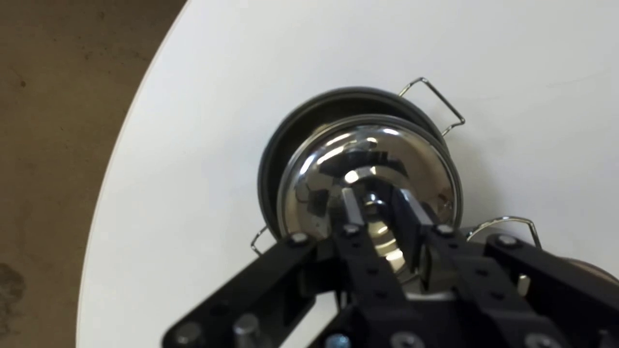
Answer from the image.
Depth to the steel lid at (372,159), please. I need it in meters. I'd say 0.170 meters.
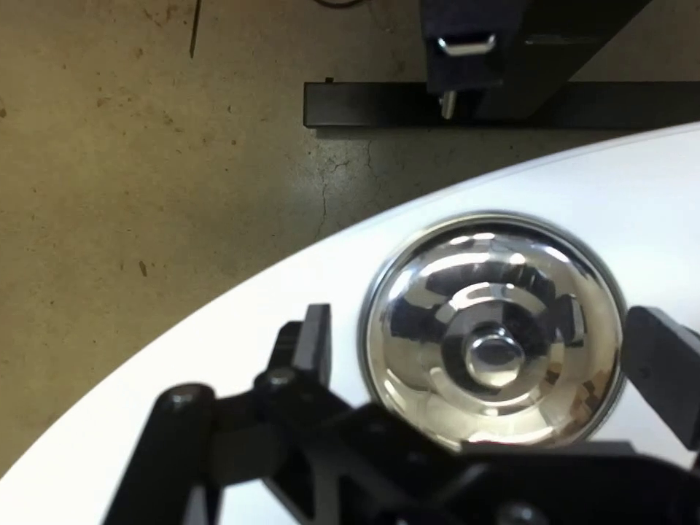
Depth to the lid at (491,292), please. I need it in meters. I'd say 0.177 meters.
